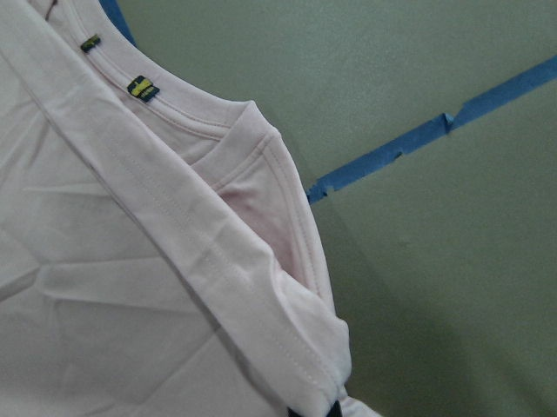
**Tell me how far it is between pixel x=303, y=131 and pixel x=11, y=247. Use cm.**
~16.9 cm

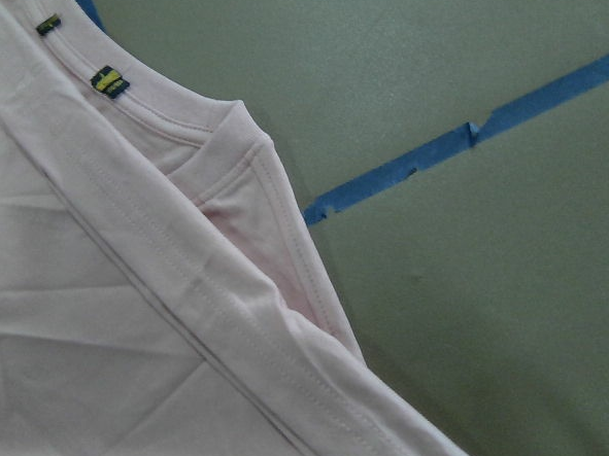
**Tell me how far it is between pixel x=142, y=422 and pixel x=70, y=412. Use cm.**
~3.1 cm

